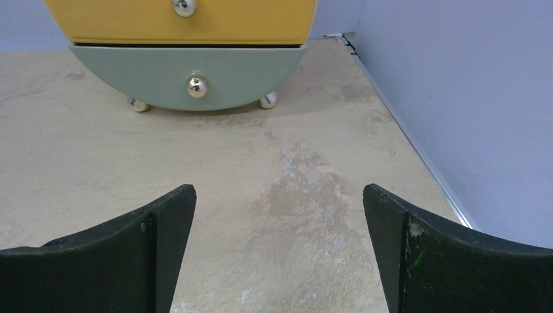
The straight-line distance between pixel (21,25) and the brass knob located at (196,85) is 12.6in.
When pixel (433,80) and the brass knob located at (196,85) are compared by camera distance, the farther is pixel (433,80).
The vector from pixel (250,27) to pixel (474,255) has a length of 9.9in.
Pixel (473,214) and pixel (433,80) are 6.6in apart.
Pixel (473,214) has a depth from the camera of 12.7in.
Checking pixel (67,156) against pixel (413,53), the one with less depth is pixel (67,156).
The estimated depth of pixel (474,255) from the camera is 2.5in.
